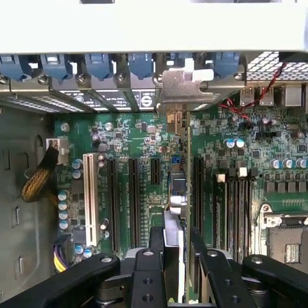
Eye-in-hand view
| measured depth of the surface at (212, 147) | 243 millimeters |
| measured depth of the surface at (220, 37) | 89 millimeters |
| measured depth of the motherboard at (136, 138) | 242 millimeters |
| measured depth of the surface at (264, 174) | 245 millimeters |
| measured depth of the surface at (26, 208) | 201 millimeters |
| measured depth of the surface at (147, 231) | 247 millimeters |
